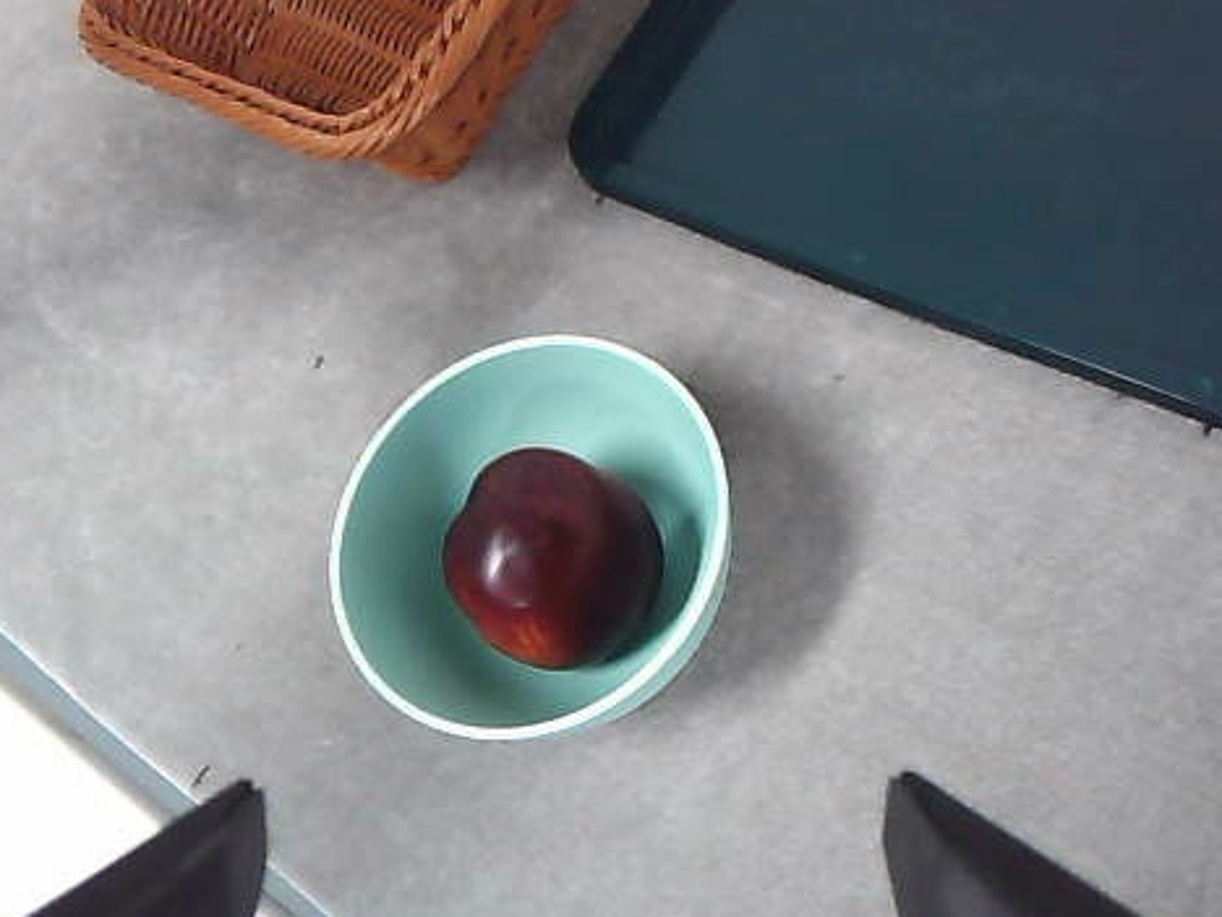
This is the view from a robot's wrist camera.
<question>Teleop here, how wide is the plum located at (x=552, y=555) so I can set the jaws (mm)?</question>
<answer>About 63 mm.</answer>
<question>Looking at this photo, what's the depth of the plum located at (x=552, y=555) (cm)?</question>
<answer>32.0 cm from the camera.</answer>
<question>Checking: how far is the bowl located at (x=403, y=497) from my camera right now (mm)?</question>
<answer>374 mm from the camera.</answer>
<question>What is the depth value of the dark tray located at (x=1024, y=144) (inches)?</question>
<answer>Maybe 14.6 in.</answer>
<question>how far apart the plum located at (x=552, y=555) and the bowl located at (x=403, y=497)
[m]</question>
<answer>Around 0.075 m.</answer>
